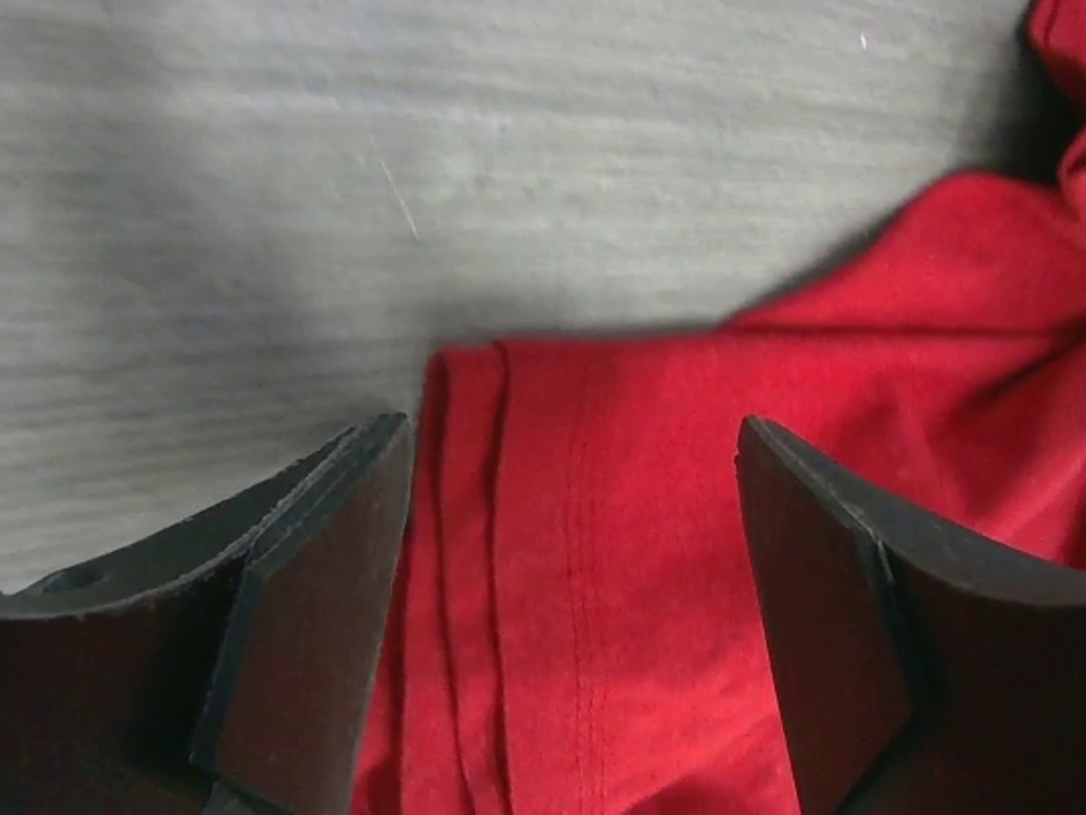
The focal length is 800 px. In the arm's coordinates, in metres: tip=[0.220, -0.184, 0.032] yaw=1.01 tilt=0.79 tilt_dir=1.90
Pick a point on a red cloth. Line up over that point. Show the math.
Red cloth: at (1020, 365)
Going straight down, the gripper lands at: (533, 407)
Error right in the image ≈ 0.181 m
Error up in the image ≈ -0.025 m, ignoring height (the point only appears above the landing spot because of the viewpoint)
Image right, in the arm's axes = (cos(yaw), sin(yaw)) = (cos(1.01), sin(1.01)) = (0.532, 0.847)
Image up, in the arm's axes = (-sin(yaw), cos(yaw)) = (-0.847, 0.532)
Move = error right · image right + error up · image up = 0.181 · (0.532, 0.847) + (-0.025) · (-0.847, 0.532) = (0.117, 0.140) m
Target = tip + move = (0.220, -0.184) + (0.117, 0.140) = (0.337, -0.044) m
Length of the move = √(0.117² + 0.140²) = 0.182 m
Already lined up (within 0.02 m)? 0.182 ≥ 0.02, so no
